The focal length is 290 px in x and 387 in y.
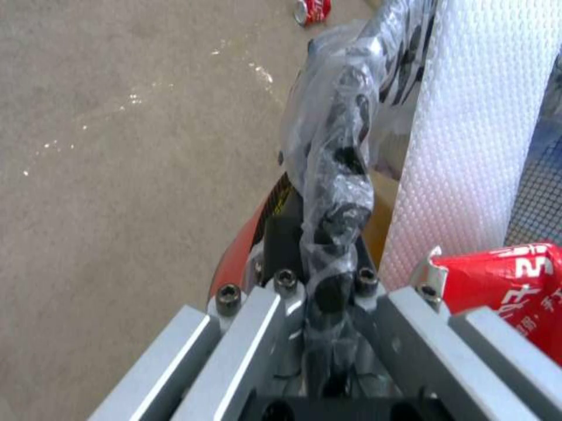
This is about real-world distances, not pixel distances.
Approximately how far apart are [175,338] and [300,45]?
2.727 ft

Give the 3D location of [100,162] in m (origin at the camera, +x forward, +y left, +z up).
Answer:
(0.482, 0.306, 0.059)

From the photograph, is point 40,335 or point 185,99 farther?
point 185,99

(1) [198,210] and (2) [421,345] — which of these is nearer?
(2) [421,345]

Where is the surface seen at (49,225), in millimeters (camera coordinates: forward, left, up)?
(419, 343, -19)

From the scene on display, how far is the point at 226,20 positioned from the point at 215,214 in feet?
1.398

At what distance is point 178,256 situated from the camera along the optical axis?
471 mm

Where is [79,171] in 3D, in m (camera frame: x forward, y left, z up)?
(0.464, 0.330, 0.047)

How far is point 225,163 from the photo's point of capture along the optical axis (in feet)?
1.874

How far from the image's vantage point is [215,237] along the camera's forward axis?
50.6 centimetres

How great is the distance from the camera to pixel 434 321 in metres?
0.075

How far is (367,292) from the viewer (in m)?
0.095

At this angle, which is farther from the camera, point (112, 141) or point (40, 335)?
point (112, 141)

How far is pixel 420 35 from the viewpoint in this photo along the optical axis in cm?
10.7

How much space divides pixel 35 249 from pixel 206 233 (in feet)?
0.790

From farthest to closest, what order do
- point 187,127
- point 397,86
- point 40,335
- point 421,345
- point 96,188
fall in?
point 187,127
point 96,188
point 40,335
point 397,86
point 421,345

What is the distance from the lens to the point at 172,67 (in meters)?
0.613

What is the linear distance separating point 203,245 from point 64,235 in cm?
20.2

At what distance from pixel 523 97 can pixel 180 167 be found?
50.1 centimetres

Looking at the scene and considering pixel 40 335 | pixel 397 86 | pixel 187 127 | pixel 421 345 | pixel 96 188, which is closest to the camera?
pixel 421 345

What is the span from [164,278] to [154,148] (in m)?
0.190

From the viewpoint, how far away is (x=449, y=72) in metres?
0.112

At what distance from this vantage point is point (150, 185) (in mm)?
499
